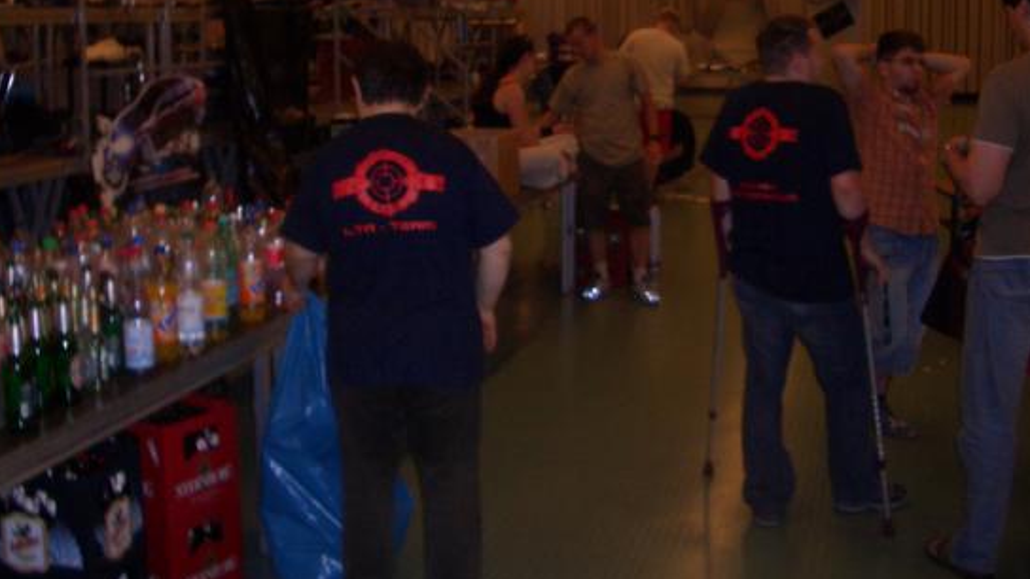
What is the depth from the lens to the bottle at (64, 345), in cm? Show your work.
Edges: (61, 296), (69, 405)
Physical size across the line of sight ≈ 27.0 cm
Apparent size = √((69 − 61)² + (405 − 296)²) = 109 px
Focal length ≈ 1230 px
Distance from the camera = focal length × physical size / apparent size = 1230 × 27.0 / 109 = 304.7 cm
